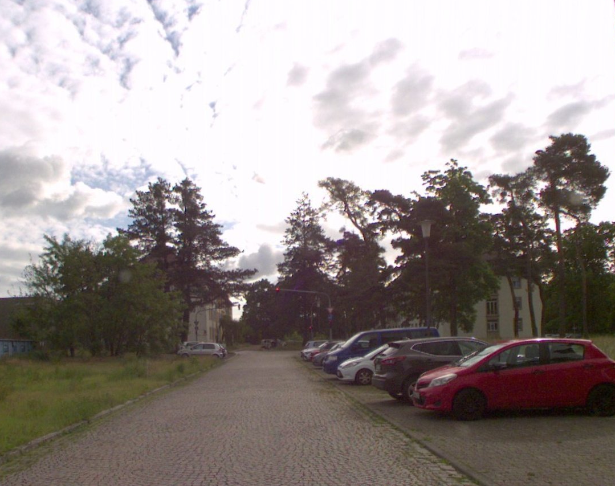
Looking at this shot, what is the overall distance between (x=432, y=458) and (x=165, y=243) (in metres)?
58.3

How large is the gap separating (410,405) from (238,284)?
51.4 m

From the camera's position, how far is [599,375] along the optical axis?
35.1ft

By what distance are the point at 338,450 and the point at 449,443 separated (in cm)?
183

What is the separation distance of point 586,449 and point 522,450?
824 mm

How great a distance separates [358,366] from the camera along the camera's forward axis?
19.3m

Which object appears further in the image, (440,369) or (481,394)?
(440,369)

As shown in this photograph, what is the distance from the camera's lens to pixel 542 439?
330 inches

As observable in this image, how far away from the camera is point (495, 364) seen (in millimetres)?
10682

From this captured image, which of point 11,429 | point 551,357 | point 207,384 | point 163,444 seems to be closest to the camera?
point 163,444

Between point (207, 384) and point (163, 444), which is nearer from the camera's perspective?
point (163, 444)

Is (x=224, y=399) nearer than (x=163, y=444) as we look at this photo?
No

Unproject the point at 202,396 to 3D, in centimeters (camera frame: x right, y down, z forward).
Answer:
(-306, 435, 1524)

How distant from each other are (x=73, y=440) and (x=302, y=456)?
4.19 m

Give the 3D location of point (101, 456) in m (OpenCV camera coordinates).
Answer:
(-2.90, 2.92, 7.13)

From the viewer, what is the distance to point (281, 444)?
25.4 feet

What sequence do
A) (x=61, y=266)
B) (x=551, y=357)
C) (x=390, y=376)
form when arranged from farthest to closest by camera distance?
(x=61, y=266)
(x=390, y=376)
(x=551, y=357)

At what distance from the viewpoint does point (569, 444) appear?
790cm

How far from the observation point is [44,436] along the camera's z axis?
8671 millimetres

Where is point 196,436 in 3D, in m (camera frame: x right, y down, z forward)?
(-1.84, 3.12, 8.60)

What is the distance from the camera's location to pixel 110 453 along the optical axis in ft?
23.8

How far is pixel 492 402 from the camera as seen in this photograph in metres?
10.5

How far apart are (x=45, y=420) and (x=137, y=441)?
287cm
